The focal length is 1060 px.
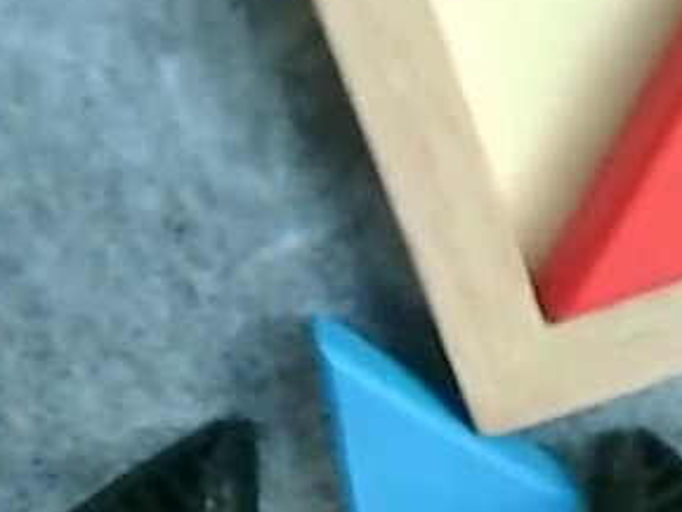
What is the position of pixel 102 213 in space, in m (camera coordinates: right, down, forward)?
(-0.023, -0.004, 0.105)

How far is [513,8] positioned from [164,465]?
56 mm

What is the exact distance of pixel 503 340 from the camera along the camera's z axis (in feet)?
0.331

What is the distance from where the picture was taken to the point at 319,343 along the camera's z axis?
0.103m

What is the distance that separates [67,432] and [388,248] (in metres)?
0.041

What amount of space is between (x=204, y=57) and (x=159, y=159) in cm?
1.1

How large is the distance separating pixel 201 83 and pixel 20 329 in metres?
0.033

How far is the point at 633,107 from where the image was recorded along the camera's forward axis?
9.8 centimetres

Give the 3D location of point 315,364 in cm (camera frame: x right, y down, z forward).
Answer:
(-0.3, 1.1, 11.1)

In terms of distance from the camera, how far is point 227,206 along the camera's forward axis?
104 millimetres

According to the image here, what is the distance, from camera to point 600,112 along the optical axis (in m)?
0.098

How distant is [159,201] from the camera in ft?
0.341

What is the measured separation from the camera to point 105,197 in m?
0.104

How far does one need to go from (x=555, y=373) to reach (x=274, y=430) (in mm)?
31

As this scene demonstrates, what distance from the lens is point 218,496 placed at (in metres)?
0.106

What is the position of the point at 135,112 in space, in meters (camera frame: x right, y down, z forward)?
(-0.019, -0.014, 0.100)

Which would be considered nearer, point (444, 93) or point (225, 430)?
point (444, 93)

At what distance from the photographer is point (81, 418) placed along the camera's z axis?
11.4 cm
